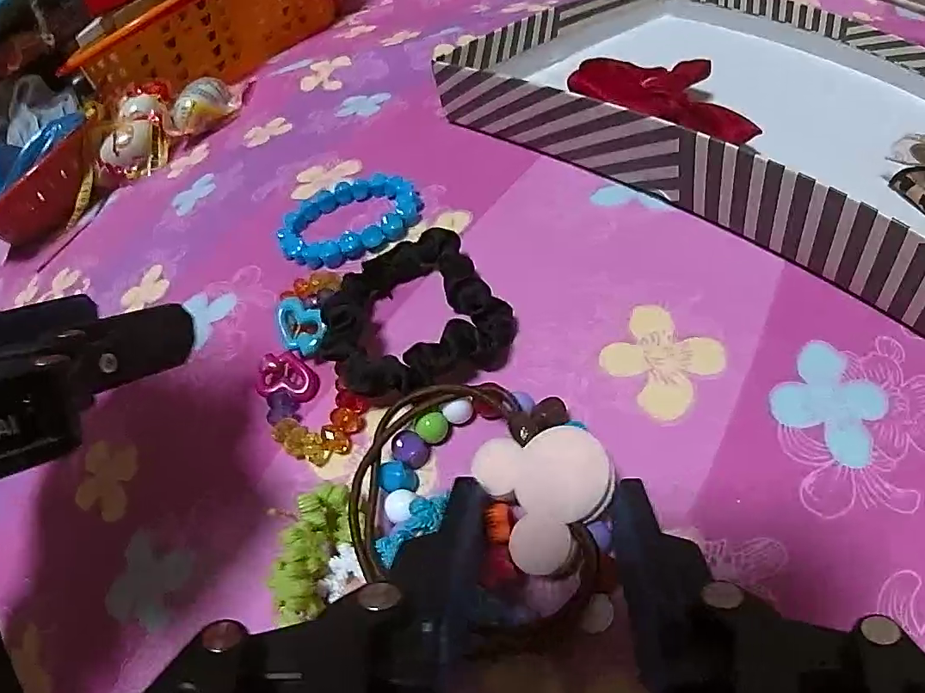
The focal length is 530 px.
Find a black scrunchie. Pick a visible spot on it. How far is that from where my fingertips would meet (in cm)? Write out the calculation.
Where the fingertips would meet: at (541, 508), depth: about 12.9 cm
Black scrunchie: at (477, 342), depth: about 15.7 cm
Ahead = object depth - fingertip depth = 15.7 - 12.9 = 2.8 cm
Right of the fingertips: about -1.9 cm
Down from the fingertips: about -4.2 cm
Total distance = sqrt(ahead^2 + right^2 + down^2) = sqrt(2.8^2 + (-1.9)^2 + (-4.2)^2) = 5.4 cm
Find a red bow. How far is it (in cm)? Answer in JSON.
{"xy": [659, 94], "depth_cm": 21.4}
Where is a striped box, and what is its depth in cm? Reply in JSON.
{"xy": [921, 284], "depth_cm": 13.4}
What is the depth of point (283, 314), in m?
0.170
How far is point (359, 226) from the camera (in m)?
0.216
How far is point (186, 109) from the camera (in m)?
0.309
